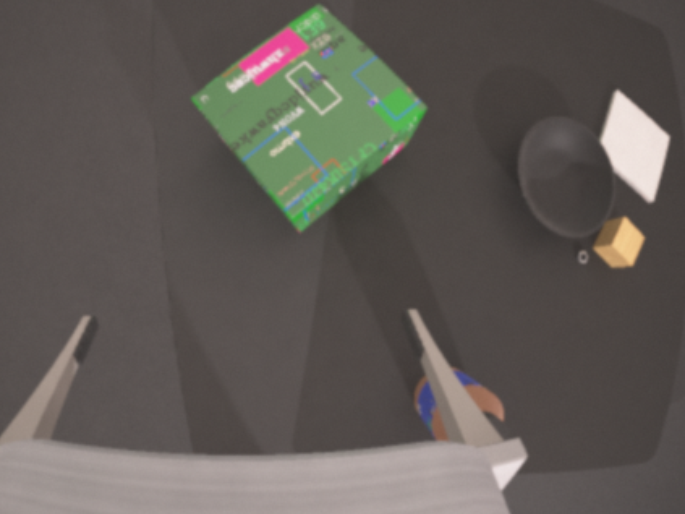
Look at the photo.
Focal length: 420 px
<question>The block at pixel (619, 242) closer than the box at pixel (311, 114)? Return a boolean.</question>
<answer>False</answer>
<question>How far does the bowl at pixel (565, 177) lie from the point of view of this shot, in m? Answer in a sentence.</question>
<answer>The distance from the camera to the bowl at pixel (565, 177) is 0.343 meters.</answer>
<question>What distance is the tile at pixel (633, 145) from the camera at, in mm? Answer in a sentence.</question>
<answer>From the lens, the tile at pixel (633, 145) is about 346 millimeters away.</answer>
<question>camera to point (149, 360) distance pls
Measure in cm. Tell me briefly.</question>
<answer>Point (149, 360) sits 117.8 centimeters from the camera.</answer>
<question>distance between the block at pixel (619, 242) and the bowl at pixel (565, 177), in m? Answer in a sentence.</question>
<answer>A straight line from the block at pixel (619, 242) to the bowl at pixel (565, 177) would be 0.077 meters long.</answer>
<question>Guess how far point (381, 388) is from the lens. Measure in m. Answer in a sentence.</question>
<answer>Seen from the camera, point (381, 388) lies at a depth of 0.332 meters.</answer>
